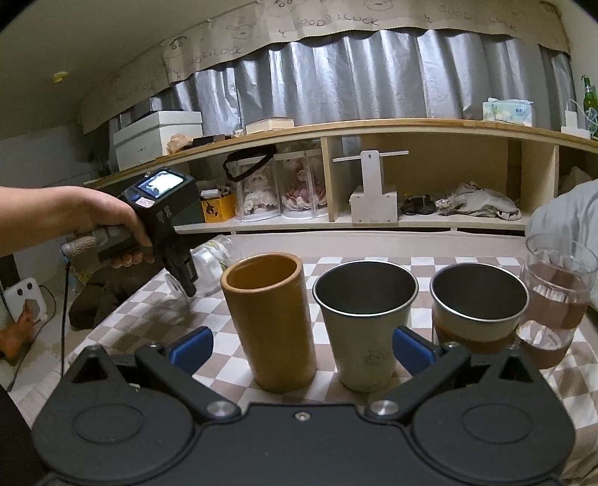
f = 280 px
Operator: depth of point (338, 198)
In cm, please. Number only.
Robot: 82.1
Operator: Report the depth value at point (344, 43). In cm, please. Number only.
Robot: 82.3
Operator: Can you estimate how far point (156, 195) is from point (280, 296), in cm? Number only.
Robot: 20.2
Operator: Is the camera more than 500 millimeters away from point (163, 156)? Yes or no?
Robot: Yes.
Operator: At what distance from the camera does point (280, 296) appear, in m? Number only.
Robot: 0.207
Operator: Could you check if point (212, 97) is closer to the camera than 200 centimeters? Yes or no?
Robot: Yes.
